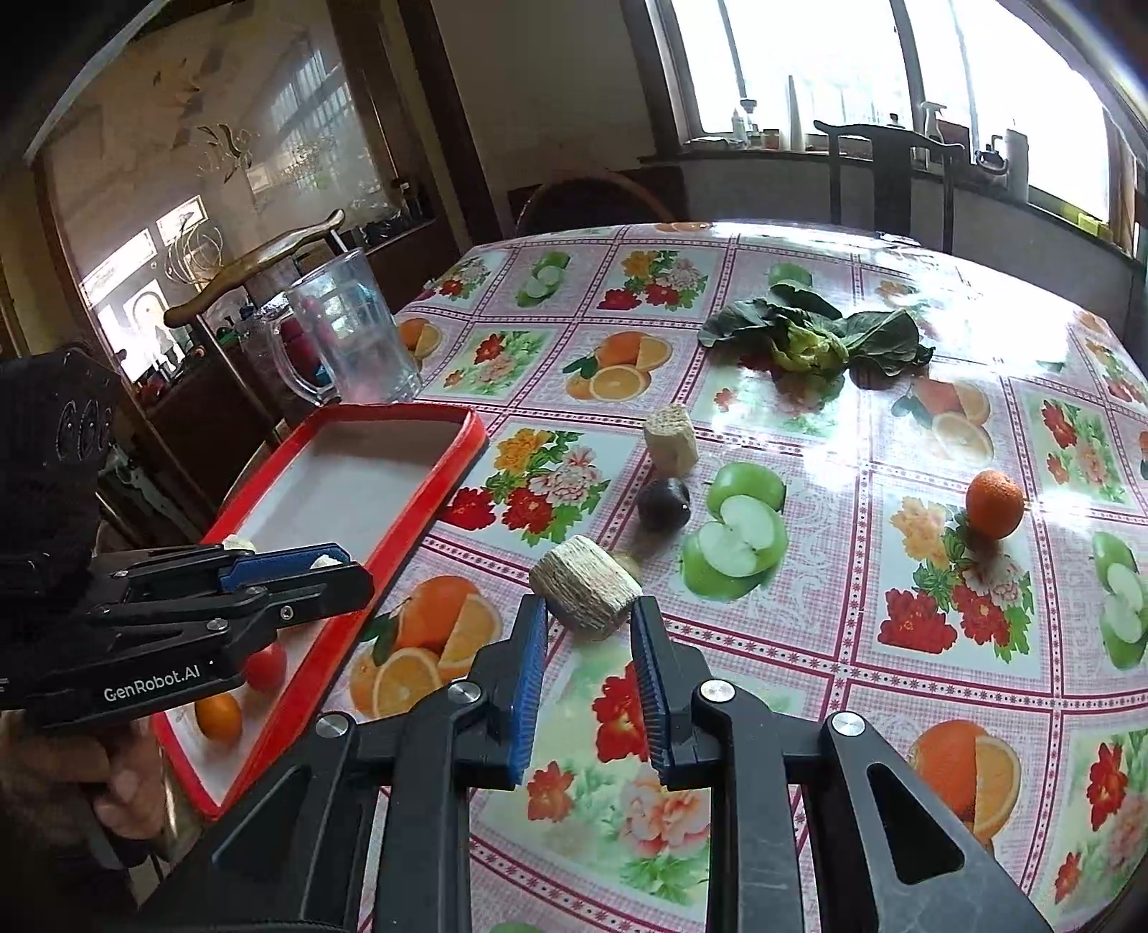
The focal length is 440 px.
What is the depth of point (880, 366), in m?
0.245
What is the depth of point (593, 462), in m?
0.262
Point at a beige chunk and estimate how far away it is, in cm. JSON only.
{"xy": [583, 588], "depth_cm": 11.7}
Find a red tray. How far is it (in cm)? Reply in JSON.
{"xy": [313, 490], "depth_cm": 31.4}
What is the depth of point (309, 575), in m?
0.133
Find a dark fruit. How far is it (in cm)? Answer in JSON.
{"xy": [664, 503], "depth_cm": 20.4}
